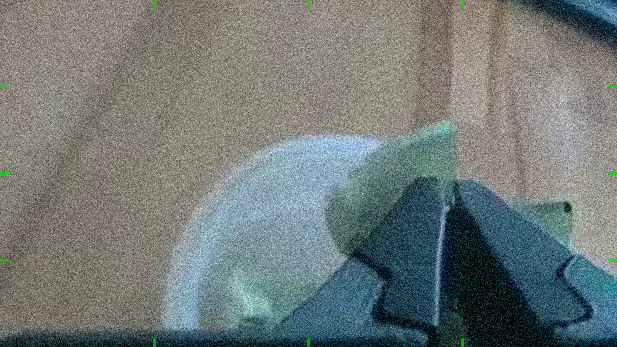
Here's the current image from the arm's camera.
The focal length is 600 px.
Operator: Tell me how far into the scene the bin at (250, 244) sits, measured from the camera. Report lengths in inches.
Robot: 6.6
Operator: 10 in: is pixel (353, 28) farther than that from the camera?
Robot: yes
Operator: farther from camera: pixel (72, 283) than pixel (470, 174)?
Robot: no
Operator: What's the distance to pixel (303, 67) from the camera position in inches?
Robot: 12.5
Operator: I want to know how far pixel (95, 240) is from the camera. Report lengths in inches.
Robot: 9.2
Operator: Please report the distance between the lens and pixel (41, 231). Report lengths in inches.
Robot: 9.0
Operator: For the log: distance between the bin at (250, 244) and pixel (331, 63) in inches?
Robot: 7.0
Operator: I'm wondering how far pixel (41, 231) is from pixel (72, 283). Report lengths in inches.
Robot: 0.9
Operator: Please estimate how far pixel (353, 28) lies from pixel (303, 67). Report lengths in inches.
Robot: 2.0
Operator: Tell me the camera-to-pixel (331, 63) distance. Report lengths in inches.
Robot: 12.8
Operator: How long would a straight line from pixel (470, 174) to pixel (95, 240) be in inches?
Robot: 7.1
